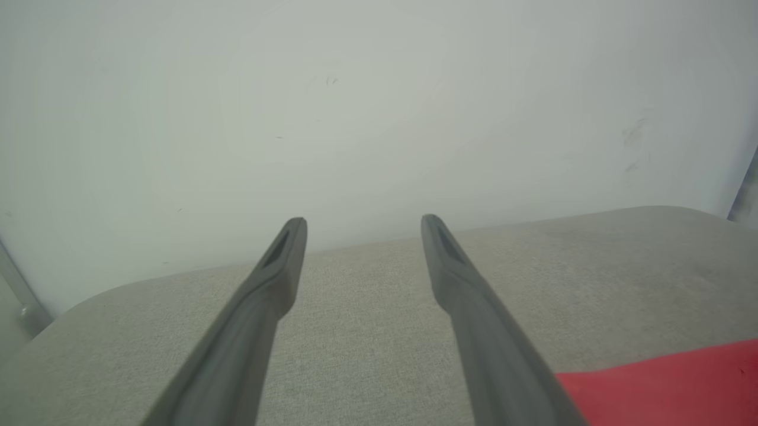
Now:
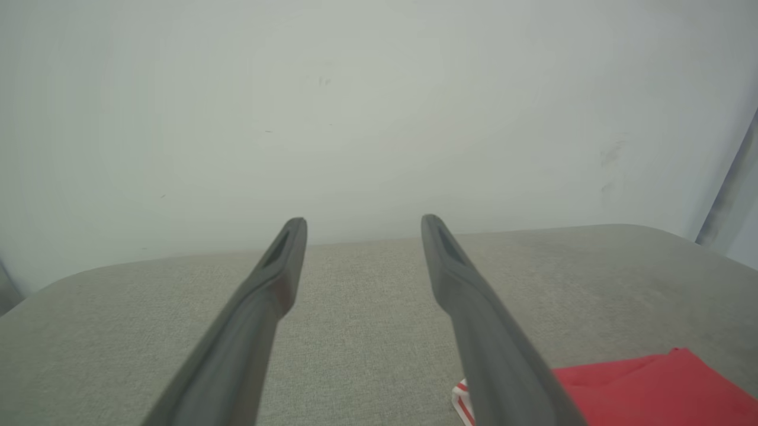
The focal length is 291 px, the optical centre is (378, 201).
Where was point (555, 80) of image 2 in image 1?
[570, 60]
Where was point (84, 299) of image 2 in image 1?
[109, 319]
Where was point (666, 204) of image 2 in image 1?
[695, 181]
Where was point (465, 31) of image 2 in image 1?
[472, 17]
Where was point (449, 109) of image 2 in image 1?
[461, 100]
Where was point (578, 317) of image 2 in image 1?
[618, 310]
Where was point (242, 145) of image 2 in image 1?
[253, 153]
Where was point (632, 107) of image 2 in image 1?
[653, 83]
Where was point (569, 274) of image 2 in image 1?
[604, 264]
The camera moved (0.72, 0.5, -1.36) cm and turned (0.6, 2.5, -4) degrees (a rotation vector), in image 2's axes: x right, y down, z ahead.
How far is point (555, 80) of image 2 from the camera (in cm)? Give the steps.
In image 1: (570, 60)
Lens distortion: small
Without the rotation = (570, 60) rotated by (-0.6, -2.5, 4) degrees = (560, 80)
Disparity in x = 560 - 555 = 5 px, too small to triangulate
Depth ≈ 63.9 cm
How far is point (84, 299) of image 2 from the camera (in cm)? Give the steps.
In image 1: (109, 319)
Lens distortion: too large to triangulate
Depth ≈ 33.9 cm
